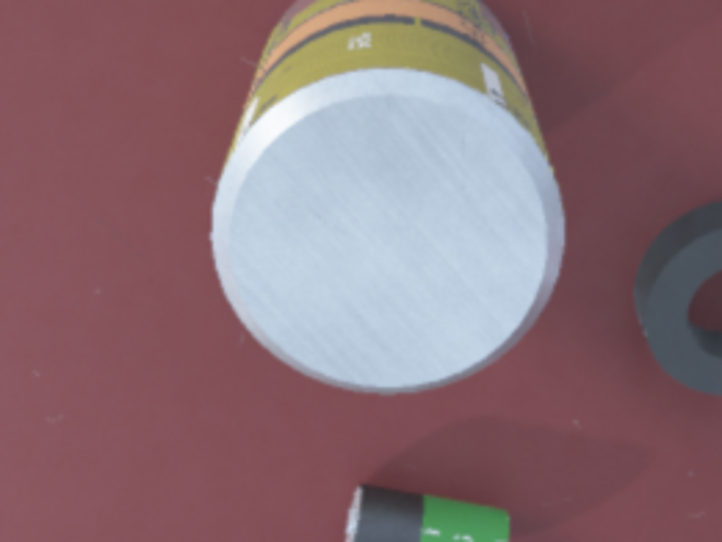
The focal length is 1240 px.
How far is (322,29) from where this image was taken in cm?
28.9

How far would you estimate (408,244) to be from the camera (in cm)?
25.8

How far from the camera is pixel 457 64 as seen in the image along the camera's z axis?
0.260 m

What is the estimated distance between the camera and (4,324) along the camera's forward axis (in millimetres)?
393

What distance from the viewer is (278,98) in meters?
0.255

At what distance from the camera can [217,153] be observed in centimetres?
36.7

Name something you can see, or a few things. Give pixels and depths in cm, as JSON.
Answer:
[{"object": "battery", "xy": [427, 535], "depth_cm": 39.5}, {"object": "can", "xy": [388, 186], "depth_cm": 25.3}]
